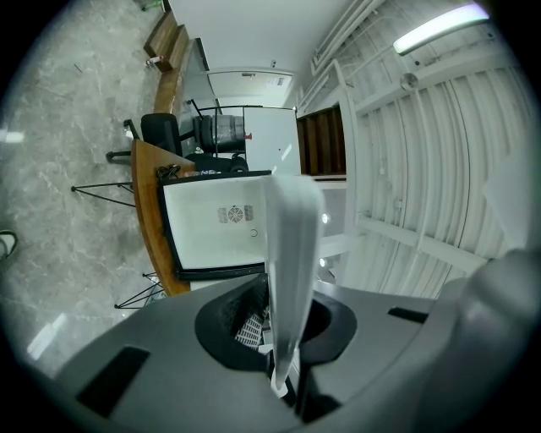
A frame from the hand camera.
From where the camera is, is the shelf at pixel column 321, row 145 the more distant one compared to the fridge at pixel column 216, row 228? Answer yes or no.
Yes.
